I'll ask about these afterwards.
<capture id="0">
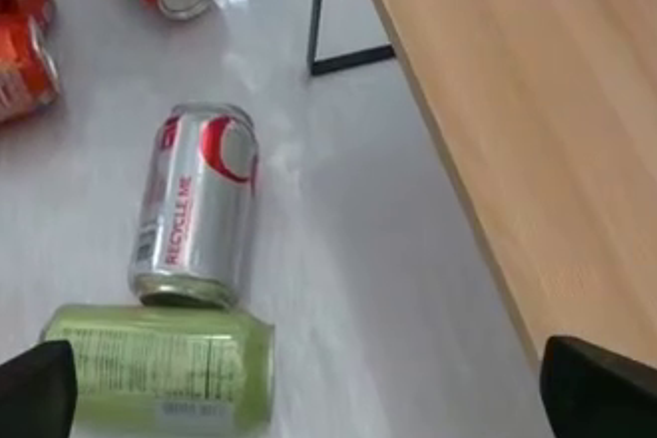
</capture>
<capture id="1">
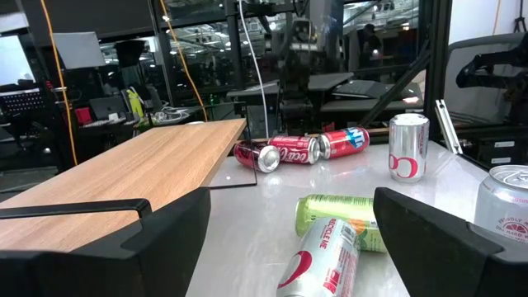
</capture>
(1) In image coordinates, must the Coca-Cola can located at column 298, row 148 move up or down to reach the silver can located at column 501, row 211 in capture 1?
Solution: down
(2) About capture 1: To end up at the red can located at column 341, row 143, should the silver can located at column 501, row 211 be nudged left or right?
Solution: left
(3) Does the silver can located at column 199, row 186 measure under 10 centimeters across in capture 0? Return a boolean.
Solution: true
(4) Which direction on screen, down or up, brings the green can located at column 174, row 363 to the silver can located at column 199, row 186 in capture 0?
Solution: up
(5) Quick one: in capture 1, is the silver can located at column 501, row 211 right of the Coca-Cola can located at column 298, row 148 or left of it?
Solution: right
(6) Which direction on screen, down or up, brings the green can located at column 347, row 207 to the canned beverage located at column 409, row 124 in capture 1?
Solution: up
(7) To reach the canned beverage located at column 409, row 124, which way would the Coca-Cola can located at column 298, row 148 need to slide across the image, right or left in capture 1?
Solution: right
